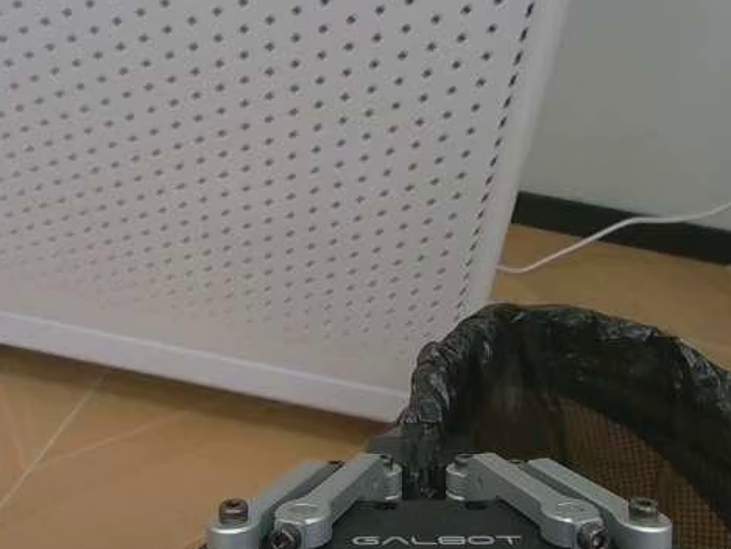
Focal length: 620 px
Find the distance between the spot at pixel [91, 44] and the camera. [cm]
Answer:
About 42.4 cm
Find the distance between the spot at pixel [253, 353] and the camera. [cm]
Answer:
About 55.7 cm
Find the distance between the spot at pixel [172, 97] and the camera. [cm]
Answer:
About 43.4 cm
Find the distance between the spot at pixel [415, 94] and the camera. [cm]
Answer:
About 40.1 cm
Find the distance between the spot at pixel [2, 546] and the camera. [cm]
Answer:
About 49.6 cm
Find the distance between the spot at pixel [268, 437] and the camera. [cm]
Answer:
About 61.2 cm
Camera-to-spot at pixel [331, 379] range (cm)?
Answer:
About 55.6 cm
Can you estimate how far the spot at pixel [2, 546] is from the spot at pixel [172, 97] (cm)?
Answer:
About 38.6 cm
